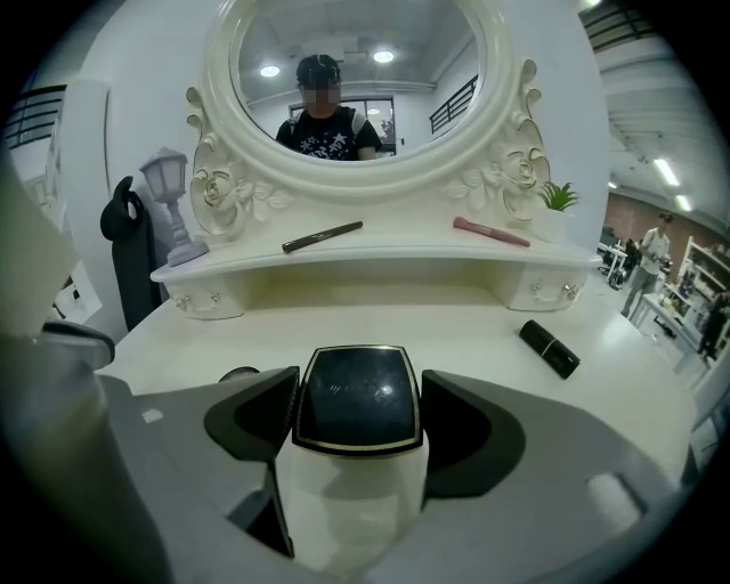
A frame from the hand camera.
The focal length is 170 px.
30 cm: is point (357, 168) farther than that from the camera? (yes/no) no
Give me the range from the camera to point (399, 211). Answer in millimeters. 245 mm
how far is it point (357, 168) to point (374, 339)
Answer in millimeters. 219 mm
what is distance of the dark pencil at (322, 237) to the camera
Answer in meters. 0.192 m
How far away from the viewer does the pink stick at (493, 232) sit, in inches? 6.8 in
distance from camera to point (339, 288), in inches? 10.8 in
